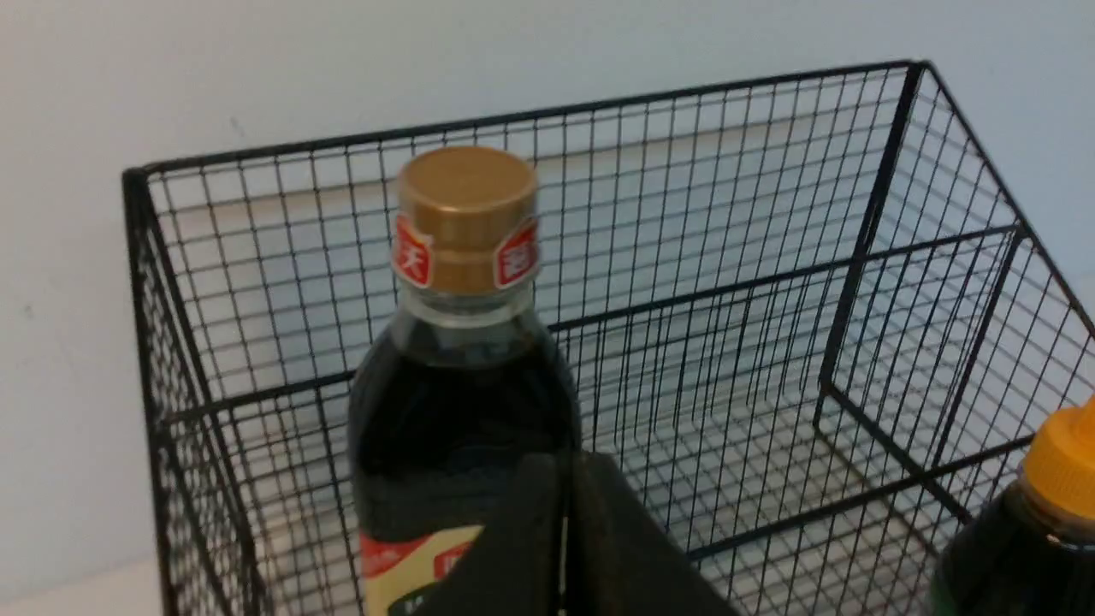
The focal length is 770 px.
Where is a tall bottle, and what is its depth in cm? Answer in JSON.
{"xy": [462, 394], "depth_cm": 20.1}
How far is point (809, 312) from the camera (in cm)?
49.5
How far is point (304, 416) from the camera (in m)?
0.401
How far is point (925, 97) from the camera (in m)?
0.458
